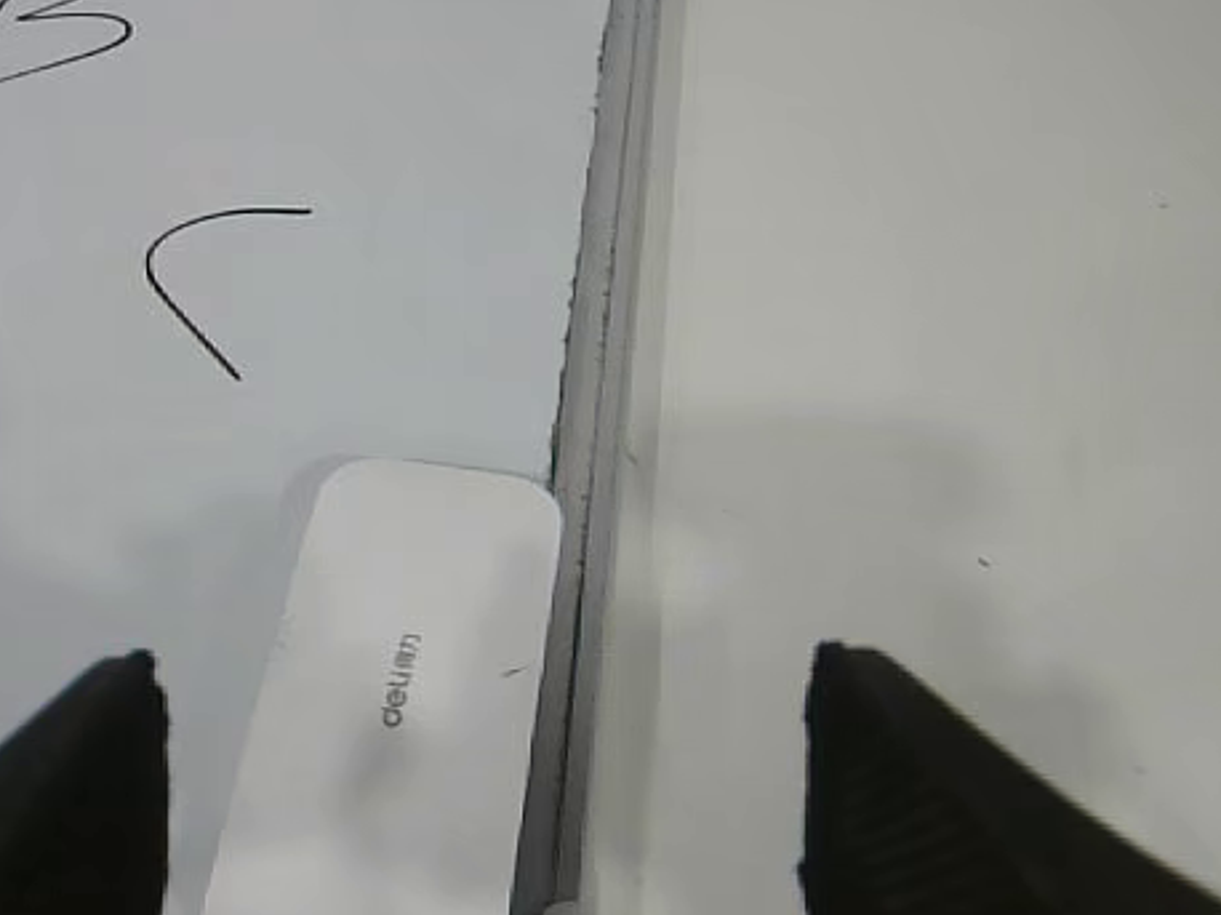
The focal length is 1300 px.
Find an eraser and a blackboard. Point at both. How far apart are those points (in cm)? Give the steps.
Eraser: pixel (387, 734), depth ≈ 28.1 cm
Blackboard: pixel (38, 404), depth ≈ 37.4 cm
Offset in the image plane ≈ 13.1 cm
Depth offset = 37.4 - 28.1 = 9.3 cm
Total distance = sqrt(offset in the image plane^2 + depth offset^2) = sqrt(13.1^2 + 9.3^2) = 16.1 cm
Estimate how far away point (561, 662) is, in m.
0.33
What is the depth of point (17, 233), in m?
0.41
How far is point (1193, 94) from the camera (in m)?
0.47
